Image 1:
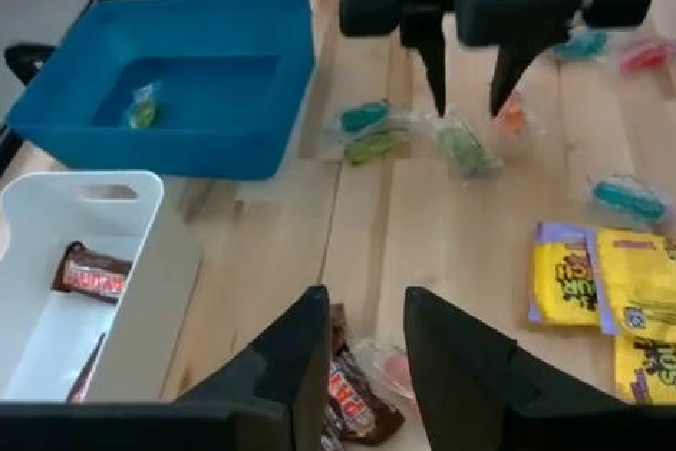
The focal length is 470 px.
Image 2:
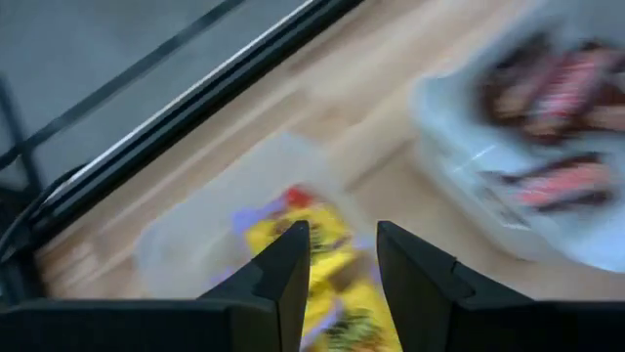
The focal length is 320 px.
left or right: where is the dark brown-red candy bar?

Right

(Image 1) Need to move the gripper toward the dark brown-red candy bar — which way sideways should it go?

Left

